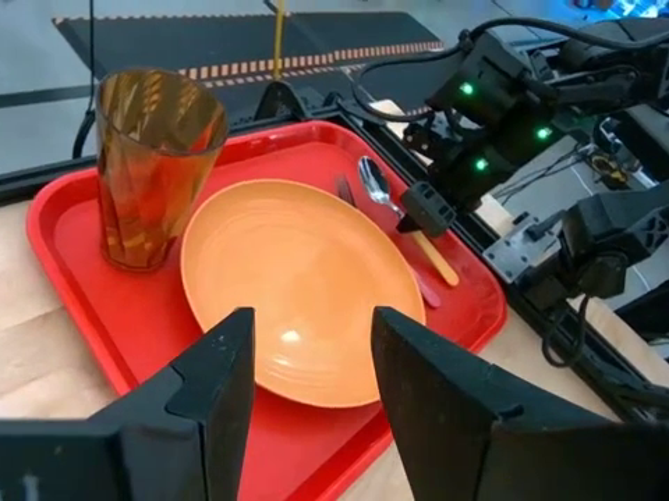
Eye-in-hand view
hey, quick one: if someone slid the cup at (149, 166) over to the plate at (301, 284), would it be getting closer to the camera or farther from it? Farther.
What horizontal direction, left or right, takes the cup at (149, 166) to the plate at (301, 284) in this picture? Right.
